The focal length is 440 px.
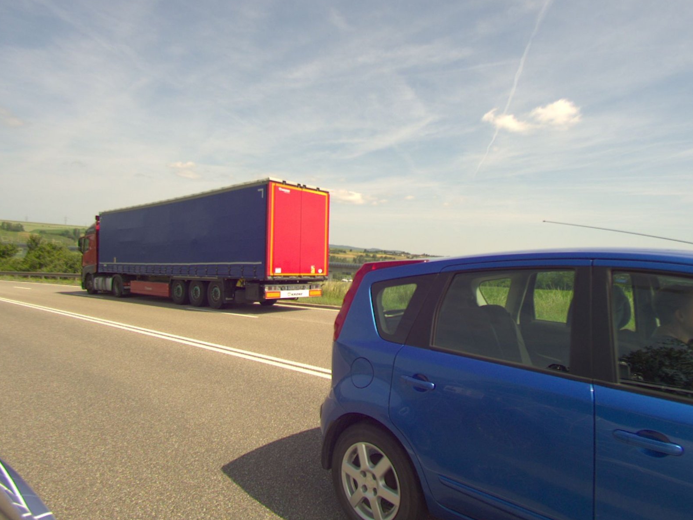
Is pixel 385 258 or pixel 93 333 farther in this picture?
pixel 93 333

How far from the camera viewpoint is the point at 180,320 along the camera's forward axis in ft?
39.9

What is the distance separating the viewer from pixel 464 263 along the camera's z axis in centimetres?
279

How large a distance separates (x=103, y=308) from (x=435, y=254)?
16174 millimetres

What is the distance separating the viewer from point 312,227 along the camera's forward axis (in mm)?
11683

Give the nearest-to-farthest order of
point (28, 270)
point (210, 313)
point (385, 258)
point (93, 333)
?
1. point (385, 258)
2. point (93, 333)
3. point (210, 313)
4. point (28, 270)

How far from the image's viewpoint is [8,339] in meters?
9.22

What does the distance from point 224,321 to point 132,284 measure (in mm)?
9331

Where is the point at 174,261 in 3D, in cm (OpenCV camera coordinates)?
(-653, 5, 1672)

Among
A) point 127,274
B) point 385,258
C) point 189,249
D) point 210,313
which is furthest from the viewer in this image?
point 127,274

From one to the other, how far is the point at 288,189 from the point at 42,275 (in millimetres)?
37229

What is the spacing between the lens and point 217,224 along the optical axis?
48.5 feet

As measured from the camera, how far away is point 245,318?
12.6m

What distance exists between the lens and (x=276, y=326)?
10.8m

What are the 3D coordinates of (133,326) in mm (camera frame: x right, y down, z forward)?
(-5270, 1602, 10974)

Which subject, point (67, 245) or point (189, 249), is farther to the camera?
point (67, 245)

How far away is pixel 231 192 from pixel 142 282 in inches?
293

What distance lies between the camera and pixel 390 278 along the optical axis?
97.6 inches

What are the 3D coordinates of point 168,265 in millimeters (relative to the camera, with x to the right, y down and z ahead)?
(-6885, 212, 17100)

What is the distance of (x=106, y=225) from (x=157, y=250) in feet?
18.7

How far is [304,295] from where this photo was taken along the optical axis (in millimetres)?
4711

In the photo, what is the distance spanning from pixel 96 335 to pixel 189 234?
22.9 ft

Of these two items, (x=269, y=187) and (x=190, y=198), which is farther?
(x=190, y=198)
